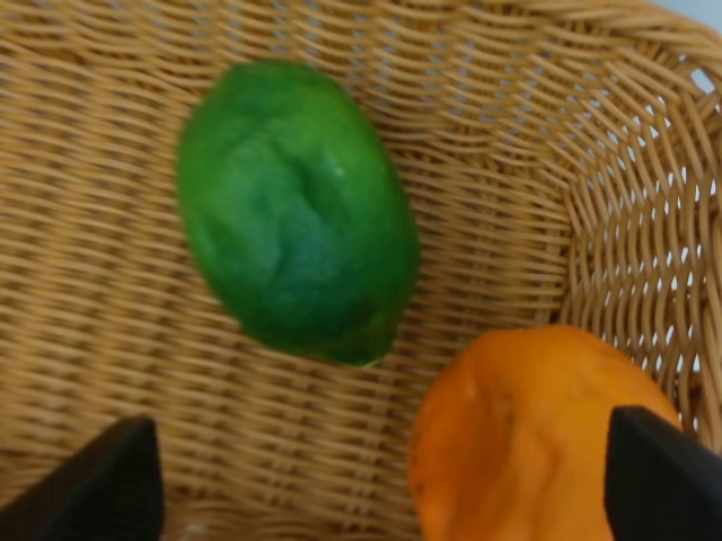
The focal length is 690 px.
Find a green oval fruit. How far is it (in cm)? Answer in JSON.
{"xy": [297, 213], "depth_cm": 17.7}
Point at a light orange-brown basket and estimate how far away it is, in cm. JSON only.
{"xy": [549, 129], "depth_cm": 23.5}
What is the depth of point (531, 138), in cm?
24.0
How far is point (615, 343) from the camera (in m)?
0.220
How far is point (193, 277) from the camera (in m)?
0.239
